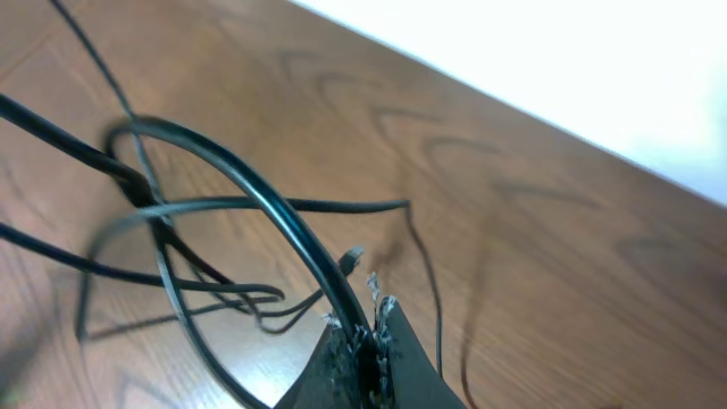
<question>Between point [539, 27] and point [265, 341], what's the distance (centimeters)? Tell me briefly.</question>
<answer>The distance of point [539, 27] from point [265, 341] is about 44.1 centimetres.</answer>
<question>Give me the depth of point [265, 341]. (Unit: centimeters) Tell me briefly.</question>
<answer>From the viewpoint of this photo, point [265, 341] is 42.6 centimetres away.</answer>
<question>From this vantage point, how far off is point [584, 323] (centimeters)? Tell me briefly.</question>
<answer>Point [584, 323] sits 36.3 centimetres from the camera.</answer>
<question>Quick one: depth of point [92, 28] (centimeters)? Tell me briefly.</question>
<answer>The depth of point [92, 28] is 74.3 centimetres.</answer>
<question>What distance separates point [32, 183] from point [358, 145] (centimeters)? Tell me briefly.</question>
<answer>The distance of point [32, 183] from point [358, 145] is about 55.8 centimetres.</answer>
<question>Looking at this photo, is point [358, 145] or point [539, 27] farther from where the picture was taken? Tell me briefly.</question>
<answer>Checking point [358, 145] against point [539, 27], the farther from the camera turns out to be point [358, 145].</answer>
